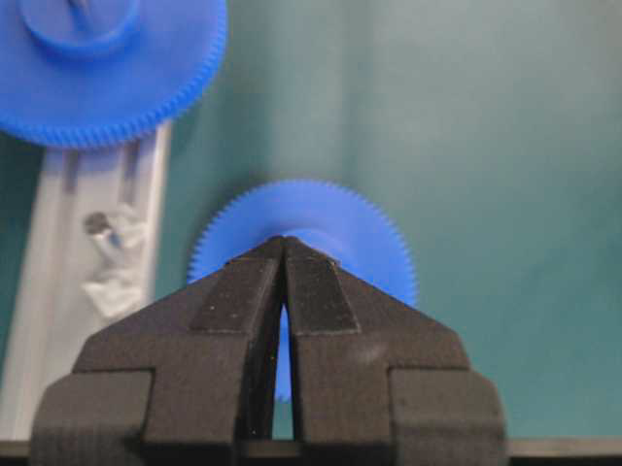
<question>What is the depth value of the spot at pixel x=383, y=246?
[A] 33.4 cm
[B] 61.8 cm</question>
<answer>[A] 33.4 cm</answer>
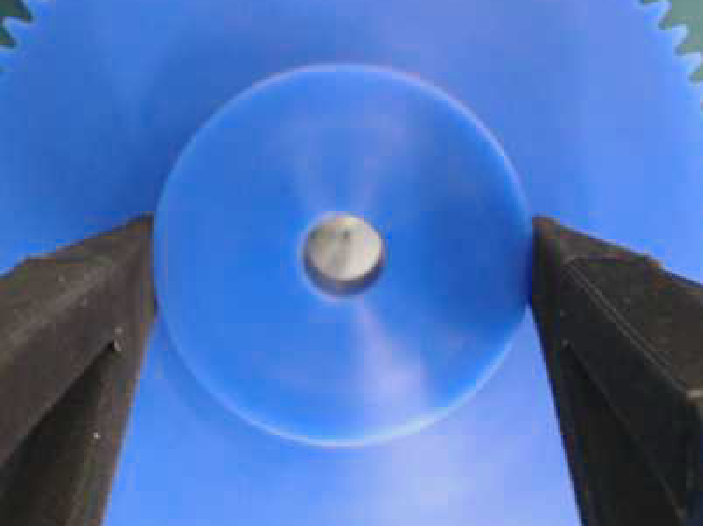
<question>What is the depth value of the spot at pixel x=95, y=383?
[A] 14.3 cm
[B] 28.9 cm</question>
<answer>[A] 14.3 cm</answer>
